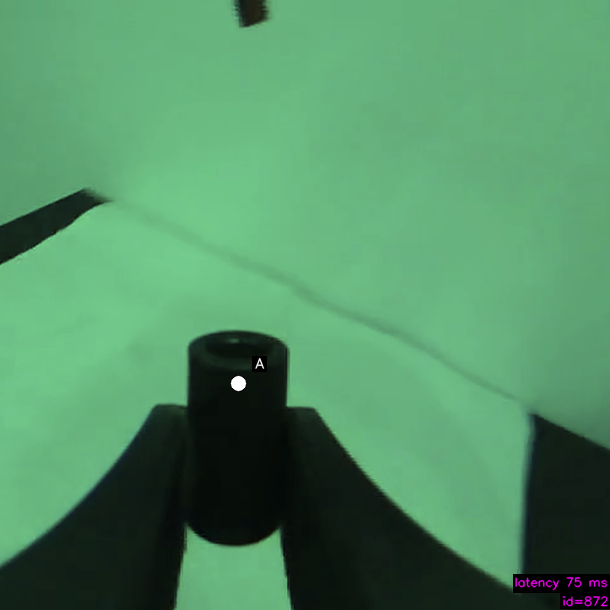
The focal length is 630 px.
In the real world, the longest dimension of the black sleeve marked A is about 35 millimetres.
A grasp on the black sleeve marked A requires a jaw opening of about 17 millimetres.
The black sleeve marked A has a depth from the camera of 99 millimetres.
